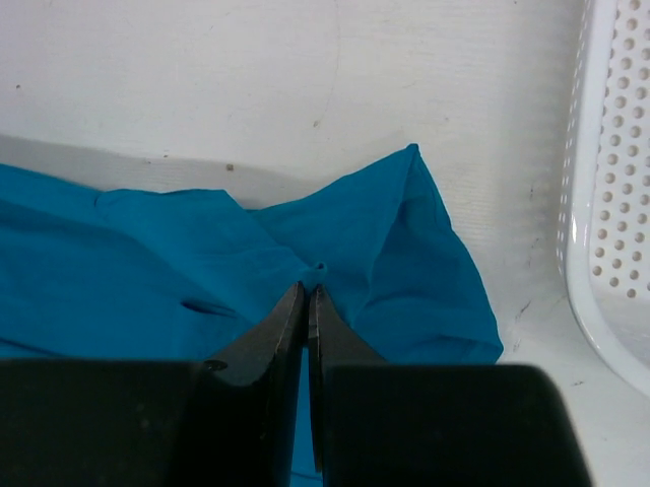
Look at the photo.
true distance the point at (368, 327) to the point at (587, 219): 6 in
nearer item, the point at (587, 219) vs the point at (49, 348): The point at (587, 219)
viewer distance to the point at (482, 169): 11 in
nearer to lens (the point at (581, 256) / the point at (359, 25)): The point at (581, 256)
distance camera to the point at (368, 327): 11 in
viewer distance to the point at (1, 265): 13 in
